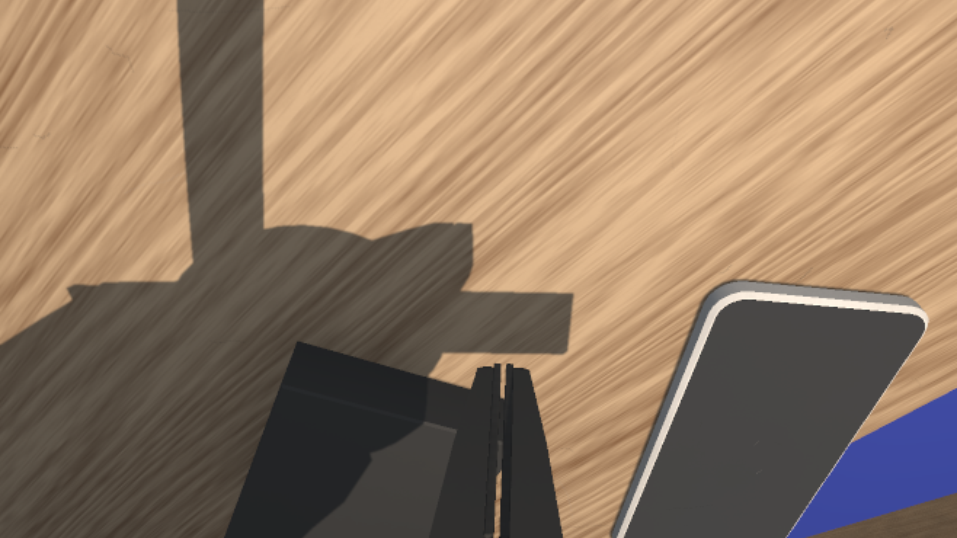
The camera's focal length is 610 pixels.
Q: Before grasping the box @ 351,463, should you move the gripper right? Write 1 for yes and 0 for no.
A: 0
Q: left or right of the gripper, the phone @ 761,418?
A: right
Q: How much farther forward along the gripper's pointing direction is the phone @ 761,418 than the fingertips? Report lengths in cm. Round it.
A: 6
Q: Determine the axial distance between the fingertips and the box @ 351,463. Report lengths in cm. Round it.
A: 4
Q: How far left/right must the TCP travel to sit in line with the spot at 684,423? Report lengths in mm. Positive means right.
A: 64
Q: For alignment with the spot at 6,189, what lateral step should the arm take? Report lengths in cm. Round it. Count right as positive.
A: -14
